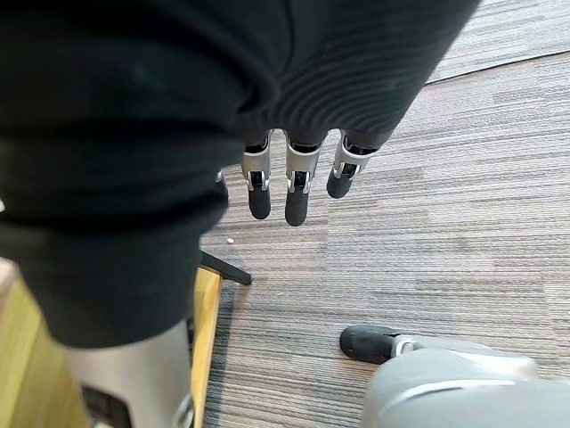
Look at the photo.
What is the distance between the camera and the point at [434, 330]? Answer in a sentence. It's about 0.492 meters away.
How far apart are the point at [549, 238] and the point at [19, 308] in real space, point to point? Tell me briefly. Approximately 0.755 meters.
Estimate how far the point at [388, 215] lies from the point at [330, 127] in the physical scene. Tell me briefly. roughly 0.562 meters
